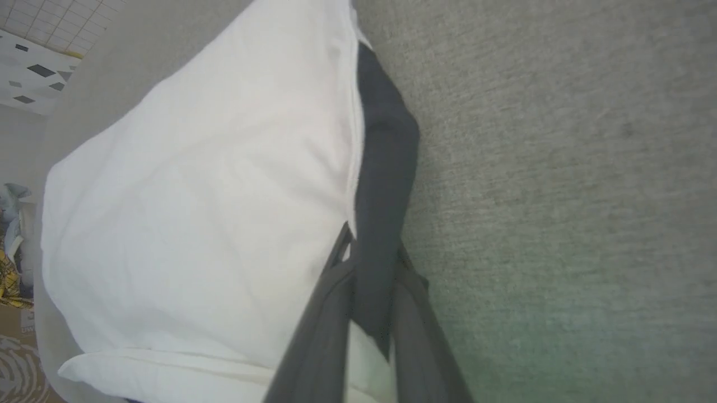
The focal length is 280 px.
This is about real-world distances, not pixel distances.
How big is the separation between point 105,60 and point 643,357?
0.449 m

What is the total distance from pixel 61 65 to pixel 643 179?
1.568 meters

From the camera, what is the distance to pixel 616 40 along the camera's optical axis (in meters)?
0.071

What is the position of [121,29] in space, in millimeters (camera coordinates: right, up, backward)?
(-244, 177, -270)

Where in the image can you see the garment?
[196,196]

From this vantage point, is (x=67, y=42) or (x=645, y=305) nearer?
(x=645, y=305)

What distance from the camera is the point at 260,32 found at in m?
0.130

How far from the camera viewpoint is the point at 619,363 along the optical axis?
2.72 inches

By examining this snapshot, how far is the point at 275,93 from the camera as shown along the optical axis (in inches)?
4.92

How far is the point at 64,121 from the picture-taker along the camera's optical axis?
0.341 meters

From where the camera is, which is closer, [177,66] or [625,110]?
[625,110]

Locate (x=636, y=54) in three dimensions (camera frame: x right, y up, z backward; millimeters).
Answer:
(75, 39, -69)

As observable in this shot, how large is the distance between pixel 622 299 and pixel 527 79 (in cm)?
6.6

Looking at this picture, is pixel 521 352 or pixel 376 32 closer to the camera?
pixel 521 352

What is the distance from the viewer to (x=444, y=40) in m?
0.095

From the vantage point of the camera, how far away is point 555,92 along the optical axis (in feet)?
0.255

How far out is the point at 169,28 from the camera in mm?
204

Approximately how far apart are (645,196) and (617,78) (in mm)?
33
